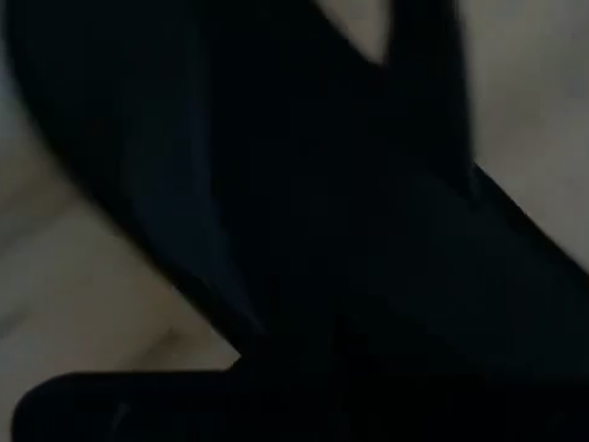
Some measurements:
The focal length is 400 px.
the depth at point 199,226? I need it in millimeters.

140 mm

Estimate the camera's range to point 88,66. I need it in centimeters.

15.7 cm

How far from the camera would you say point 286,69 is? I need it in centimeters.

15.6 cm

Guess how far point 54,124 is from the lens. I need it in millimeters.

152 mm

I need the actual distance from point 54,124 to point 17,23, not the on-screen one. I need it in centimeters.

5.0 cm

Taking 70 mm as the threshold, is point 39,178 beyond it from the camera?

yes

